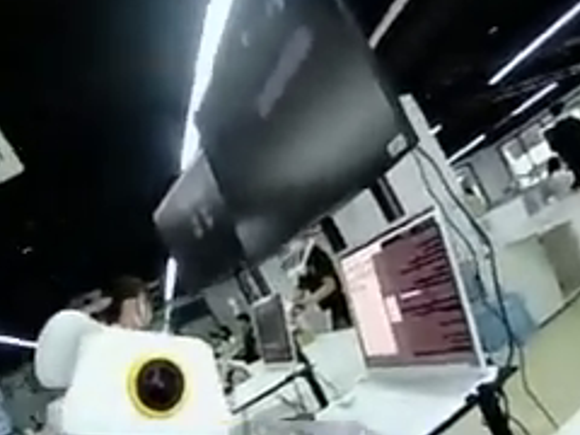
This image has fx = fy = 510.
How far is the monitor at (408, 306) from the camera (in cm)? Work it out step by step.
Actual size ≈ 20.8 cm
Opposite edges: (388, 232), (424, 363)
Size in pixels = √((424 − 388)² + (363 − 232)²) = 136 px
Distance = focal length × actual size ÷ size in pixels = 510 × 20.8 ÷ 136 = 78.0 cm
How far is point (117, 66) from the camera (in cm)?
273.4
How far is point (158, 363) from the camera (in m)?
0.192
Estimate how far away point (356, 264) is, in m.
0.893
